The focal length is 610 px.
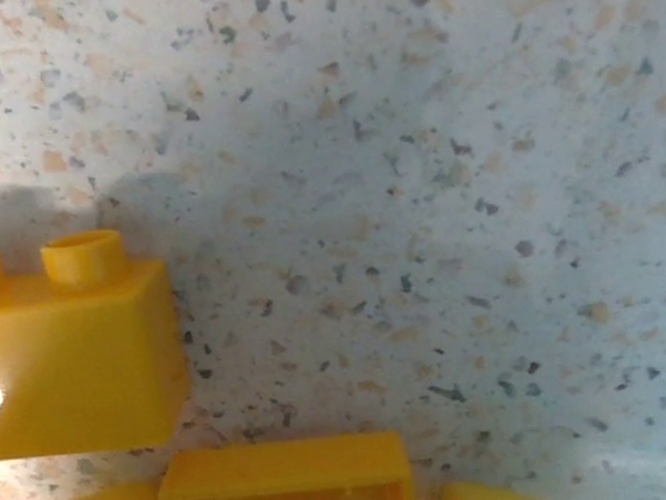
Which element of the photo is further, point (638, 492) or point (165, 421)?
point (638, 492)

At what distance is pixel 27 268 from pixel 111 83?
0.027 metres

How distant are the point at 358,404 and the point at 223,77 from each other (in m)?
0.048

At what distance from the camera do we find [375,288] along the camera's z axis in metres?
0.082

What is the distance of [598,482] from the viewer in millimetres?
92

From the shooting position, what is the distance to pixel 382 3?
7.3 centimetres

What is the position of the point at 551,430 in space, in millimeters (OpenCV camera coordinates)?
(32, 26, 89)

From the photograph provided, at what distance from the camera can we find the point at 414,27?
7.4cm

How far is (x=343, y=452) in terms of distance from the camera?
0.080 m

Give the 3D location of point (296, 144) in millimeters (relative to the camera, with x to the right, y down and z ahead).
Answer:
(-5, -13, 76)

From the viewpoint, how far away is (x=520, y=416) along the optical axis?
88 millimetres

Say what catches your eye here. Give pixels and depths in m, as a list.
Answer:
- yellow brick [291, 469]: 0.077 m

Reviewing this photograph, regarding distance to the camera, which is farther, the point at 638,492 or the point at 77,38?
the point at 638,492

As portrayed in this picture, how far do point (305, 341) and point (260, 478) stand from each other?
1.9 centimetres

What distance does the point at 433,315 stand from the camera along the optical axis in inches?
3.28

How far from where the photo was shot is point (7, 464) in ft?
0.284

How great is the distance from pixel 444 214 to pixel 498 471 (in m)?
0.040
